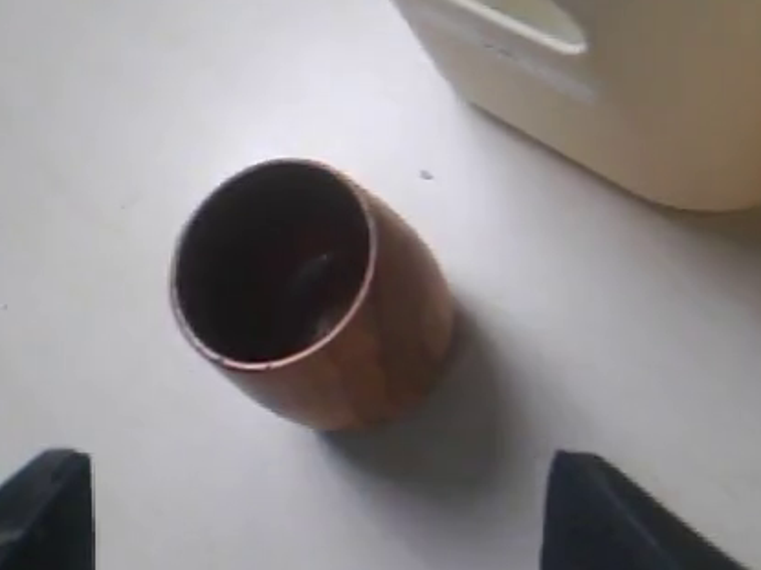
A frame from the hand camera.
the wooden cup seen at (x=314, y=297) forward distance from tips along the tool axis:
19.7 cm
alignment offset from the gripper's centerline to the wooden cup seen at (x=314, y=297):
Left: 0.2 cm and down: 4.9 cm
